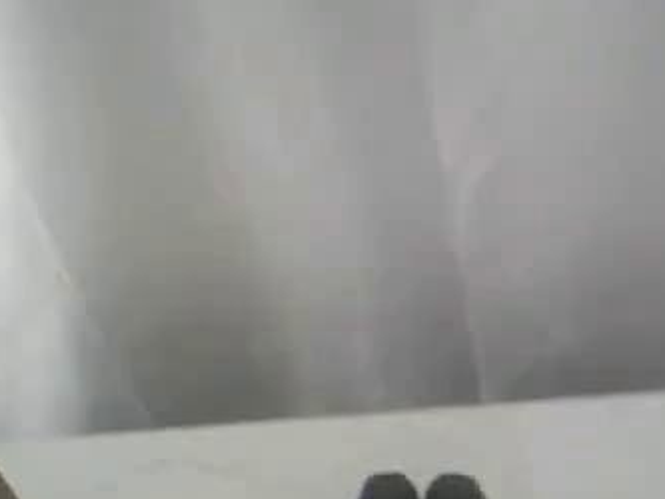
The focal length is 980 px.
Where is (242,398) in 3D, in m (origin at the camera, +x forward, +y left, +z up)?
(0.701, 0.064, -0.106)

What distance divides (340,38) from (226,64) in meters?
0.063

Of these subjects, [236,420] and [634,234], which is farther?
[236,420]

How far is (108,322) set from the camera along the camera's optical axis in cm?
66.6

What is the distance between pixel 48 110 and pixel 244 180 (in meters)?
0.113

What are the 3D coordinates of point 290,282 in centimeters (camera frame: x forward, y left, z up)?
(63.1, 2.7, -2.1)

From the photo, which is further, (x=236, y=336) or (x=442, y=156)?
(x=236, y=336)

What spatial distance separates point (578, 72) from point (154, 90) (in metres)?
0.230

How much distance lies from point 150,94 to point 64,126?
2.22 inches

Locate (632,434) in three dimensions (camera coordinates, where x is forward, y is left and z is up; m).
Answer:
(0.539, -0.168, -0.103)

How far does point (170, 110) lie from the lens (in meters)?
0.557

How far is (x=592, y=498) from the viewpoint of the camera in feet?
1.675

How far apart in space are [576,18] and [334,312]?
0.244 m

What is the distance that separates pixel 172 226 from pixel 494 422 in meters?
0.227

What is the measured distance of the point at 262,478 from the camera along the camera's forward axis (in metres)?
0.564

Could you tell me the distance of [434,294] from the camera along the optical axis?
0.633 metres

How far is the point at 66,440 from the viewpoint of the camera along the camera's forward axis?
618 millimetres

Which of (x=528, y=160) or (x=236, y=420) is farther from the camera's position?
(x=236, y=420)

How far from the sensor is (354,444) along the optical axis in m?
0.572

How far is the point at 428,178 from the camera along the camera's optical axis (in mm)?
578

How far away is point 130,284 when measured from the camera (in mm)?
643
